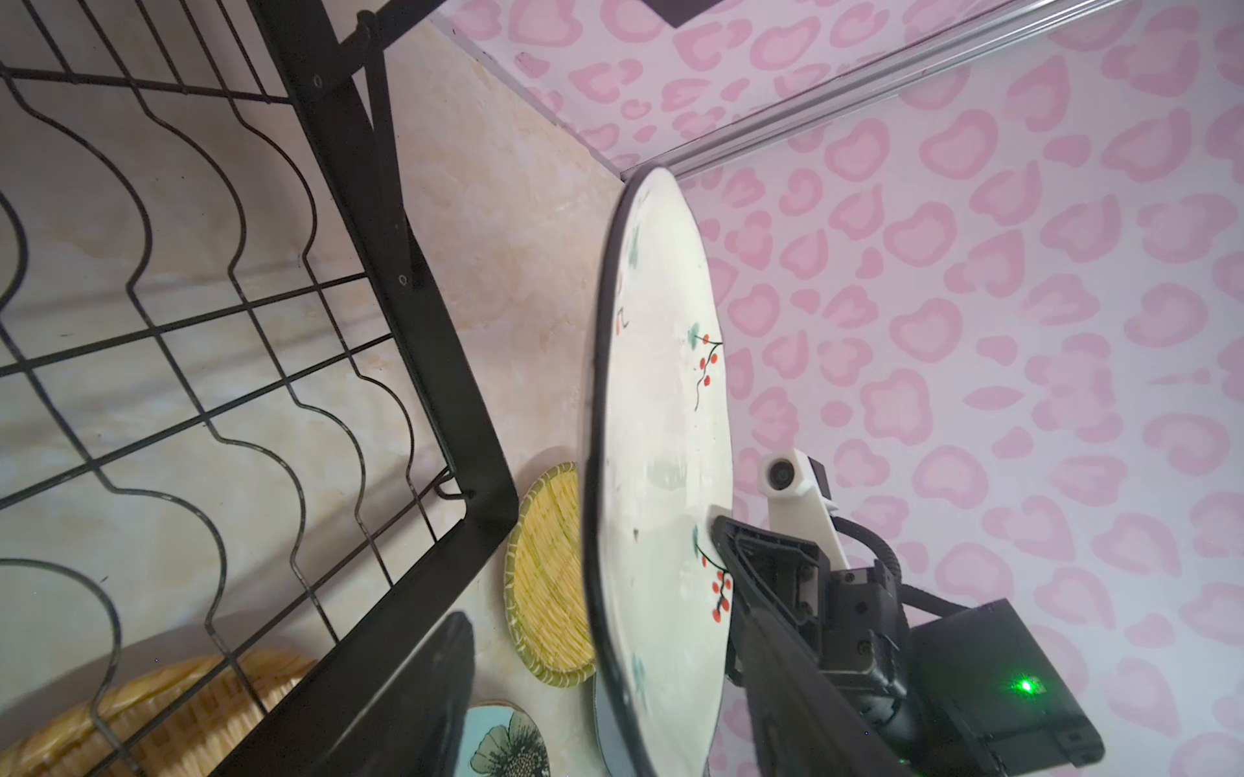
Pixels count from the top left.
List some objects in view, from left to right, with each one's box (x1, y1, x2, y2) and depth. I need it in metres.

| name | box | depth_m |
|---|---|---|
| black metal dish rack | [0, 0, 518, 774] | 0.266 |
| light blue plate | [454, 703, 550, 777] | 0.316 |
| woven bamboo basket | [504, 463, 595, 687] | 0.380 |

